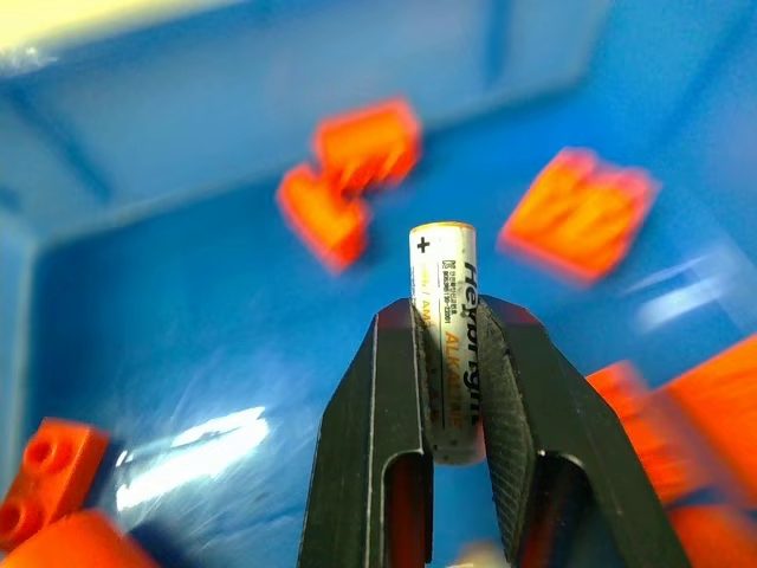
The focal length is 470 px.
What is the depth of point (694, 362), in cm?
12.6
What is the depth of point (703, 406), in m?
0.116
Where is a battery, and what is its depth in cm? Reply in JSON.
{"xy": [442, 247], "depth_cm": 9.5}
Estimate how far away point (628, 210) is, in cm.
14.1
